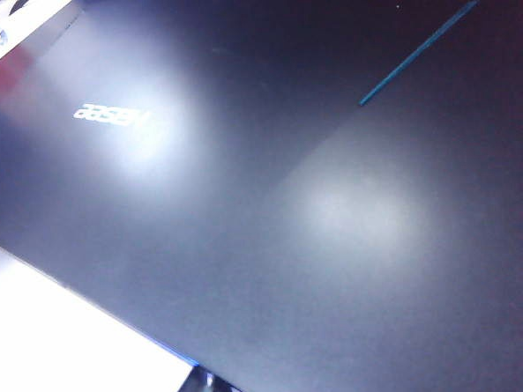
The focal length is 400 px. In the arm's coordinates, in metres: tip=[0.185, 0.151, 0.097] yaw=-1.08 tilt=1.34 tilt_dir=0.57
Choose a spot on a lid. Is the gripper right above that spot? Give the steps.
Lid: pixel (311, 220)
Going straight down, the gripper lands at: (208, 366)
Offset right in the image ≈ 0.030 m
Offset up in the image ≈ 0.036 m
Image right, in the arm's axes = (cos(yaw), sin(yaw)) = (cos(-1.08), sin(-1.08)) = (0.471, -0.882)
Image up, in the arm's axes = (-sin(yaw), cos(yaw)) = (0.882, 0.471)
Move = offset right × image right + offset up × image up = 0.030 × (0.471, -0.882) + 0.036 × (0.882, 0.471) = (0.046, -0.010) m
Target = tip + move = (0.185, 0.151) + (0.046, -0.010) = (0.231, 0.141) m
Length of the move = √(0.046² + (-0.010)²) = 0.047 m
Lined up (within 0.02 m)? 0.047 ≥ 0.02, so no
